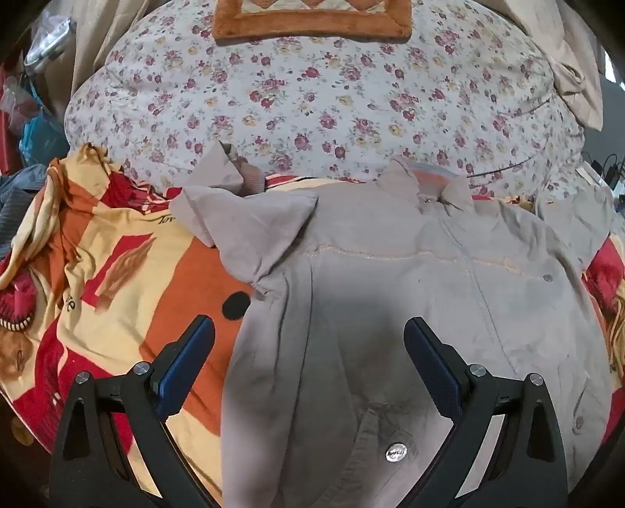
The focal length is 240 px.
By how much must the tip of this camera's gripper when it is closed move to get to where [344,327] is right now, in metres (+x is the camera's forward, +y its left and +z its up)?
(0.053, -0.028, -0.021)

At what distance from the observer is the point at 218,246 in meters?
0.20

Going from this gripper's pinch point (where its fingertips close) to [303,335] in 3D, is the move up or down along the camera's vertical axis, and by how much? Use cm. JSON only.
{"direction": "down", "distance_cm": 2.8}

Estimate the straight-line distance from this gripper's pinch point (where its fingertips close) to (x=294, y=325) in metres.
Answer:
0.06

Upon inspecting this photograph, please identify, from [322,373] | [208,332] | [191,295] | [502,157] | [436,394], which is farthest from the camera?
[502,157]

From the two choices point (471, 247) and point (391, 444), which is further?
point (471, 247)

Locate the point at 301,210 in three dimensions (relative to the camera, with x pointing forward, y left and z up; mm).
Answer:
(255, 9, 49)

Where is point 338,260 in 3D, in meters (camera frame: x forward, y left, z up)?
(0.228, -0.028, -0.004)

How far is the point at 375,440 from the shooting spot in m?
0.12

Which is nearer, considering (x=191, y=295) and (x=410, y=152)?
(x=191, y=295)

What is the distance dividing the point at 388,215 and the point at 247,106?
12.59 inches

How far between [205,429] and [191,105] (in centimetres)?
52.5

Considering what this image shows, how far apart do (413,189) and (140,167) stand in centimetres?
53.8

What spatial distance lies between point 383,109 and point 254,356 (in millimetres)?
428

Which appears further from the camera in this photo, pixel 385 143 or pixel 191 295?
pixel 385 143

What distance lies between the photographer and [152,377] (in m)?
0.06

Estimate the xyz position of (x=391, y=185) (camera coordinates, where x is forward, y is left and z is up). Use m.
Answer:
(0.349, -0.128, 0.109)

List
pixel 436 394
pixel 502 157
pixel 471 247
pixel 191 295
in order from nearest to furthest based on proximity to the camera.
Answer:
1. pixel 436 394
2. pixel 191 295
3. pixel 471 247
4. pixel 502 157

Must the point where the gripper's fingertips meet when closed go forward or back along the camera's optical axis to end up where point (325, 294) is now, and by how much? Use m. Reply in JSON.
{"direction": "forward", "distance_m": 0.067}

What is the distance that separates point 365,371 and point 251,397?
0.08m

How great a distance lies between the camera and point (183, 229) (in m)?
0.31

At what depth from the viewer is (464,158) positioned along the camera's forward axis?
1.225 ft

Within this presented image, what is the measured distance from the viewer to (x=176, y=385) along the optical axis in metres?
0.07

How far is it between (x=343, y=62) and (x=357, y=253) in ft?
1.22

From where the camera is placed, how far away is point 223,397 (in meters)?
0.15

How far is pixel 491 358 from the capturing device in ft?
0.47

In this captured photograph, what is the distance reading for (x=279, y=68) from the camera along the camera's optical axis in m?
0.35
